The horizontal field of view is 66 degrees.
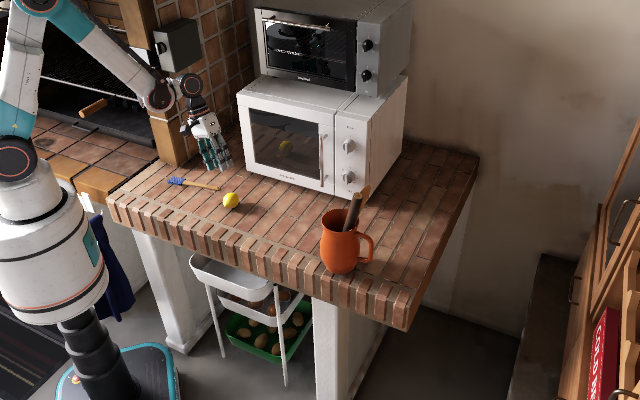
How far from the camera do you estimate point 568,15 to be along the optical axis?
1.528m

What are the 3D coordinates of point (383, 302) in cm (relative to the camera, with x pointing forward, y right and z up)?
(138.4, 17.7, -28.5)

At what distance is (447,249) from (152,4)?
5.125ft

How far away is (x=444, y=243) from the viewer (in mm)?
1644

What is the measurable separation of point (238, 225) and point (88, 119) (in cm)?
106.8

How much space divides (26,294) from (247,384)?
3.666 feet

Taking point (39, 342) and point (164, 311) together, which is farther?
point (39, 342)

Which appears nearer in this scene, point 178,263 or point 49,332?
point 178,263

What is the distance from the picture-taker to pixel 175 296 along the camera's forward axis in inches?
85.03

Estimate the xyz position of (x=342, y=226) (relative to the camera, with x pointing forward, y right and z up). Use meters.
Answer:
(1.459, 0.066, -0.078)

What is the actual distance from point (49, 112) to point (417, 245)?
1738 millimetres

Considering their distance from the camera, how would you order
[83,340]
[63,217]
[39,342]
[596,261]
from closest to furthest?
[63,217] → [596,261] → [83,340] → [39,342]

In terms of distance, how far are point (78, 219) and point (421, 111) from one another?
1270 mm

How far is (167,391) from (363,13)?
1.598 meters

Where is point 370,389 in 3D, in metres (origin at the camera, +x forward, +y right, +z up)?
(2.192, 0.223, -0.835)

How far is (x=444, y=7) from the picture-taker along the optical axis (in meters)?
1.683

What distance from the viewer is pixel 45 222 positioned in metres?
1.330

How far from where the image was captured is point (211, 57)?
1.914m

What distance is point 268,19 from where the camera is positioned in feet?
5.067

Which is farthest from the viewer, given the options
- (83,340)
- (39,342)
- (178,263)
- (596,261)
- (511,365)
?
(39,342)

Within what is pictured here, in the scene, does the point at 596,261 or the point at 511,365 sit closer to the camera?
the point at 596,261

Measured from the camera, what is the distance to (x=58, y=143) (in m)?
2.081

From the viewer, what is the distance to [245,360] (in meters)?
2.324
